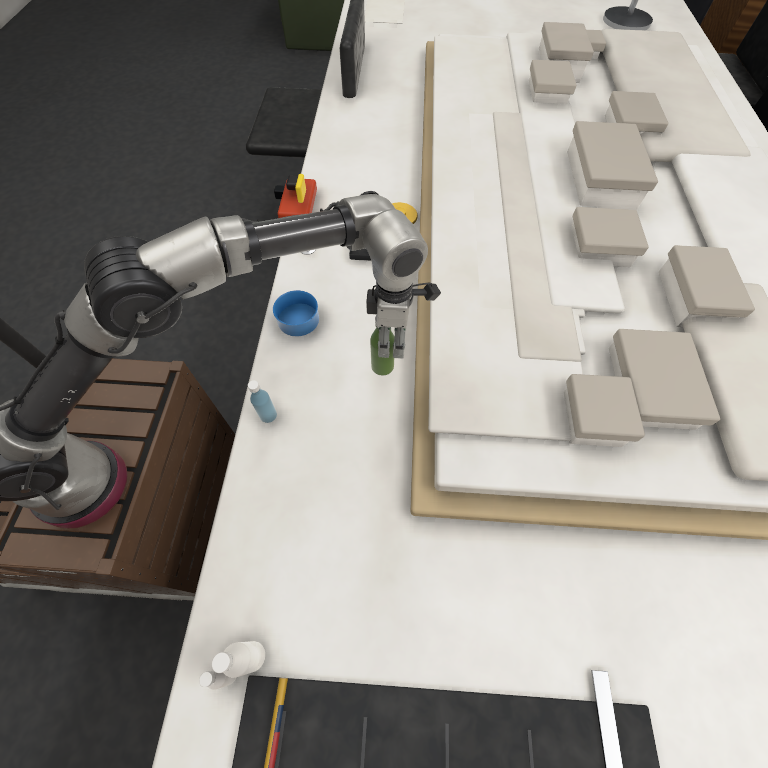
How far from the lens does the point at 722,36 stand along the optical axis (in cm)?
338.9

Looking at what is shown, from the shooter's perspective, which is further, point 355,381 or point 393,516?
point 355,381

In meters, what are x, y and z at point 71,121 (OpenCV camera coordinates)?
(-2.215, -1.860, 3.093)

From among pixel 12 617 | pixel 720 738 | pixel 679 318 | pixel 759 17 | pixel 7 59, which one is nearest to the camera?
pixel 720 738

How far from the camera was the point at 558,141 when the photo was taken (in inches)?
60.09

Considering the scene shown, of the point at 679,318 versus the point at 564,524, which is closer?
the point at 564,524

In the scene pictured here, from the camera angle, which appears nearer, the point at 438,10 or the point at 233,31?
the point at 438,10

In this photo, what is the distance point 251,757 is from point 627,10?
3326mm

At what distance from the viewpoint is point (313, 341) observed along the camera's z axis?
48.52 inches

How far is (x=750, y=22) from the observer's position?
10.661ft

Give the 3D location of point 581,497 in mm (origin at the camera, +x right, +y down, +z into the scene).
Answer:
(430, 247, 951)

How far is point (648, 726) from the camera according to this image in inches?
31.68

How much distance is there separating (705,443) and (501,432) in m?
0.469

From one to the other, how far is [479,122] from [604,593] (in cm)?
155.7

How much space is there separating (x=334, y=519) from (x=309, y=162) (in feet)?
4.327

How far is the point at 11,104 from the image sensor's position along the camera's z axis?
10.466 feet

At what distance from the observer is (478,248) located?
1.275 meters

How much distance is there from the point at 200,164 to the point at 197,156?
0.306ft

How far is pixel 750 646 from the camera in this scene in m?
0.877

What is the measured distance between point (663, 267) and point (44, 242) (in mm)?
3050

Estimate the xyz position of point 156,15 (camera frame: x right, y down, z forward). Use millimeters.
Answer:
(-2045, -3312, 3923)

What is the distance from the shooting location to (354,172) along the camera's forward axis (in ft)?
5.281

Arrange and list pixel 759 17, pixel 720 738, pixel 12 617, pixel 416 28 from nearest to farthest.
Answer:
pixel 720 738, pixel 12 617, pixel 416 28, pixel 759 17
